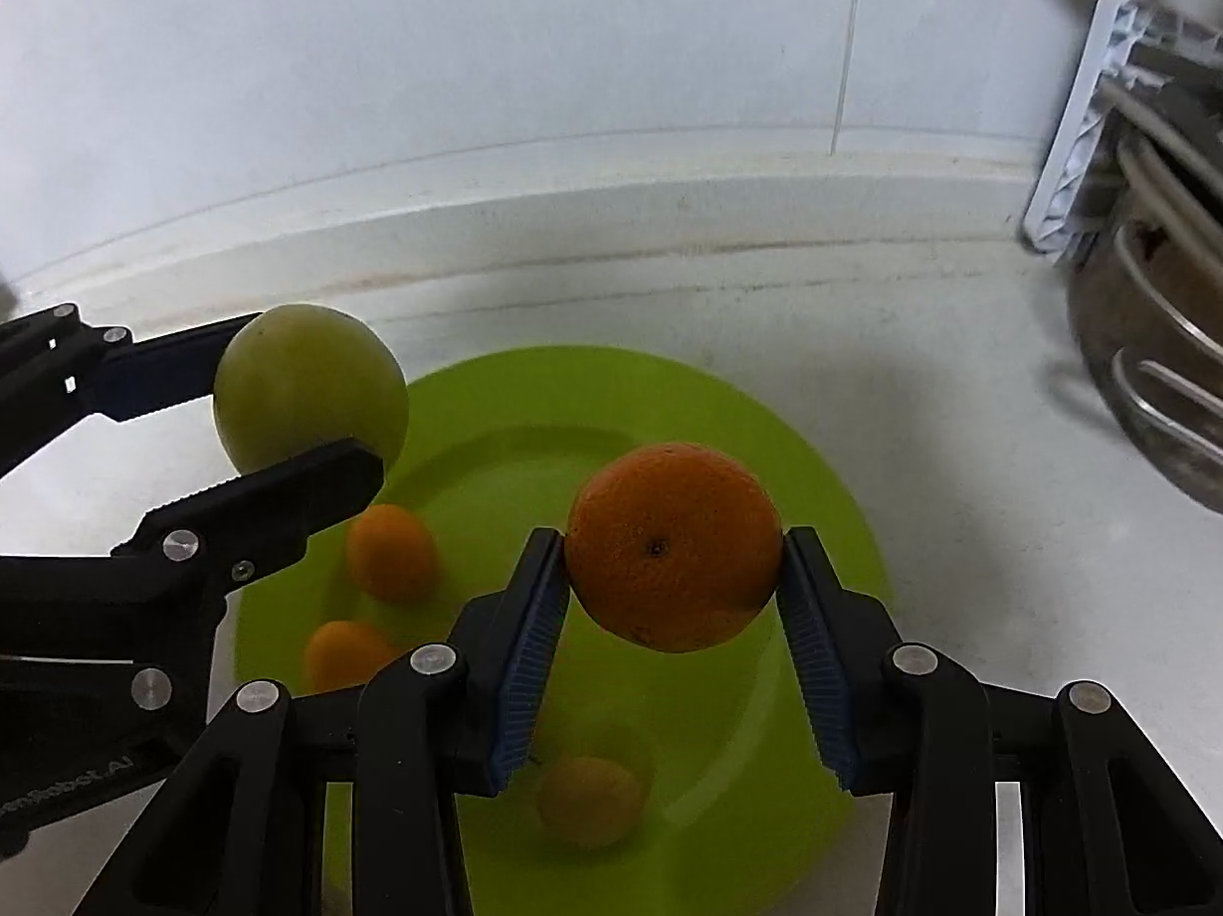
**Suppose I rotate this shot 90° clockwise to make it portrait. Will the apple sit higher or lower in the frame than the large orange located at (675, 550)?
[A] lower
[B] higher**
B

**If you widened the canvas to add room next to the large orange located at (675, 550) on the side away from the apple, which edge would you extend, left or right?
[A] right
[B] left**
A

